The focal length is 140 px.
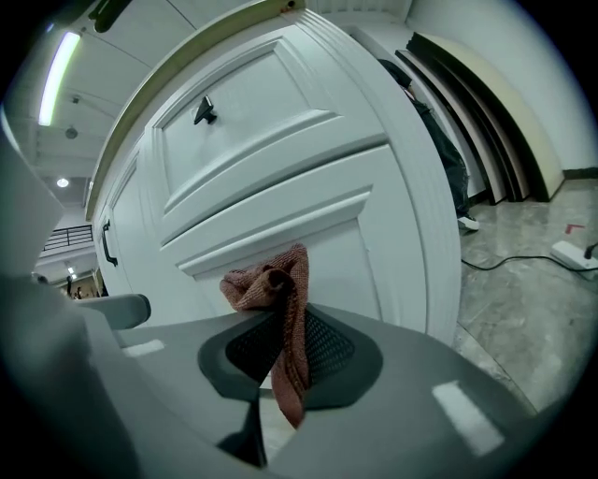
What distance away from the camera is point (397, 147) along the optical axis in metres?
0.095

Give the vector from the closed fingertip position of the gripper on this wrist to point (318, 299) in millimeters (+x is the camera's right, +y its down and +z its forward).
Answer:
(26, 11, 21)

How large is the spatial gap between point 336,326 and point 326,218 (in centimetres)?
7.8

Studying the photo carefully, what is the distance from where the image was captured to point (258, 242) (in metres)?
0.125

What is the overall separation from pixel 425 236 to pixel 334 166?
0.336 feet

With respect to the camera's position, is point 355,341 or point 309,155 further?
point 309,155

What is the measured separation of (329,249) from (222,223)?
0.103 m

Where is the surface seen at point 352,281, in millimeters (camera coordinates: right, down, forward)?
(49, 43, 120)

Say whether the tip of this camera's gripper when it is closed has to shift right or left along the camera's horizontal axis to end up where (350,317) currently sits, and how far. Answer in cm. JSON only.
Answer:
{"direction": "right", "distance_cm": 3.9}

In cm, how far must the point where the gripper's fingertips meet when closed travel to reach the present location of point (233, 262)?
7.2

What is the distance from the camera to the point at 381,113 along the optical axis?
9.2 cm

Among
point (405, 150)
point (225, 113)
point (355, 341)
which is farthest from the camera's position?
point (225, 113)

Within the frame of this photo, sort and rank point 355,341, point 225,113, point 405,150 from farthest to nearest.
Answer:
point 225,113 → point 405,150 → point 355,341

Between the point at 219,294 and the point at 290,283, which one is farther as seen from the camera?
the point at 219,294

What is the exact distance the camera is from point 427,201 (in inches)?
3.81

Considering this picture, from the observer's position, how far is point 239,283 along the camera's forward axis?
0.104 m

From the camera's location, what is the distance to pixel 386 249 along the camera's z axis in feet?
0.357

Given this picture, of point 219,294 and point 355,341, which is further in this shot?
point 219,294

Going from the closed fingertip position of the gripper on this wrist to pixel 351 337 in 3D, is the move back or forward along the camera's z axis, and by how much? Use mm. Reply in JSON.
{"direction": "back", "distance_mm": 51}

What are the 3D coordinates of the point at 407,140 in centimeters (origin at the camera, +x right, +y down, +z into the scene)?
(9.6, -8.2, 9.2)

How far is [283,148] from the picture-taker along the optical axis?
0.359 feet

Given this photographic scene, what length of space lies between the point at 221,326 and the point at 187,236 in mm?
124

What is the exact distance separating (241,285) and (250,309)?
0.073 feet

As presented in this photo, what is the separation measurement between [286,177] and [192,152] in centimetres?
12.8

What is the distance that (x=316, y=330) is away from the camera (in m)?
0.082

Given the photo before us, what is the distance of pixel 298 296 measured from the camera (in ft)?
0.317

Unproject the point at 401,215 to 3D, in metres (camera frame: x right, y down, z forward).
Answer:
(0.086, -0.015, 0.103)
